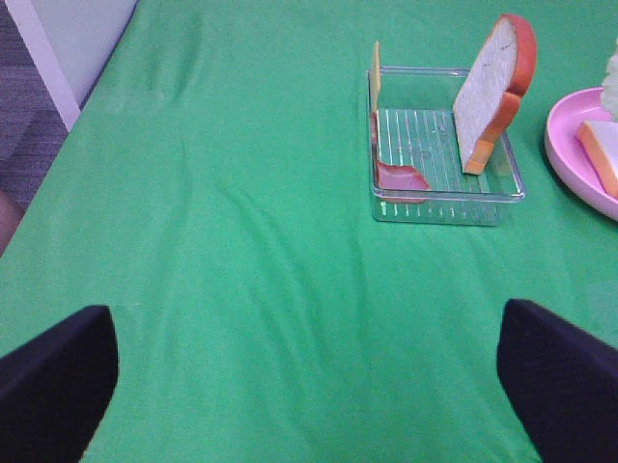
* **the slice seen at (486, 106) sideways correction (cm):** right: 17.7
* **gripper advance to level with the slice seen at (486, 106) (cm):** 36.2
